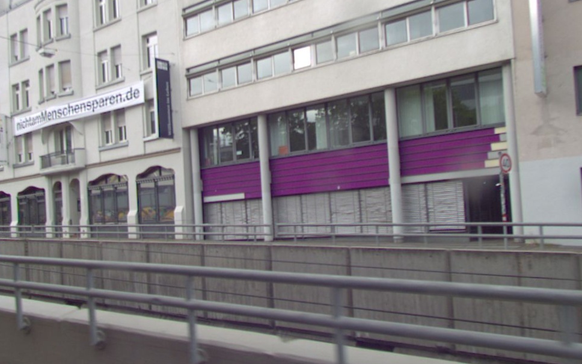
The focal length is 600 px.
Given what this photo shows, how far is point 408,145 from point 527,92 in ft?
15.6

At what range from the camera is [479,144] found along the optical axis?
75.9ft

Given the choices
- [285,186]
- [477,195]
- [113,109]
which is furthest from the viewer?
[113,109]

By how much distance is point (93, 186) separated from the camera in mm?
35075

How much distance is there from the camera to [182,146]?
30544 mm

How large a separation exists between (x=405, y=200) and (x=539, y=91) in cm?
665

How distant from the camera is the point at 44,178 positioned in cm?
3707

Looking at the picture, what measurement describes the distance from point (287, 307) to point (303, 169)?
582 inches

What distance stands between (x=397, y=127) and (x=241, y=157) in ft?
38.7

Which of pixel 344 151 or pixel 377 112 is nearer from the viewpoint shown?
pixel 344 151

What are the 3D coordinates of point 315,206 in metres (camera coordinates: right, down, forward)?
(1.04, 1.08, 27.17)

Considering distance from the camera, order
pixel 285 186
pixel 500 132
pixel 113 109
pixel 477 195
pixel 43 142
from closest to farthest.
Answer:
pixel 500 132 → pixel 477 195 → pixel 285 186 → pixel 113 109 → pixel 43 142

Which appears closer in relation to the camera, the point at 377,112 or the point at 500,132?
the point at 500,132

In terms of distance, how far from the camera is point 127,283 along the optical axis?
15809 millimetres

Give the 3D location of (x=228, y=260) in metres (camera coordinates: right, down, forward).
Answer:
(-1.47, 1.77, 13.83)

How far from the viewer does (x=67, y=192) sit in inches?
1413

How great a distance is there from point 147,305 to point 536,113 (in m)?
14.3

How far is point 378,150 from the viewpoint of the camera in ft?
83.1

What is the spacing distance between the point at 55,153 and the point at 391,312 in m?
30.8

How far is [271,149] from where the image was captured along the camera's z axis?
2896 centimetres

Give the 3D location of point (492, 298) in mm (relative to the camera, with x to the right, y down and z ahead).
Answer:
(3339, 1917, 10500)

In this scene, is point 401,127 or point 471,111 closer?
point 401,127

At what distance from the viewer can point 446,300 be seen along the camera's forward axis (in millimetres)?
10945
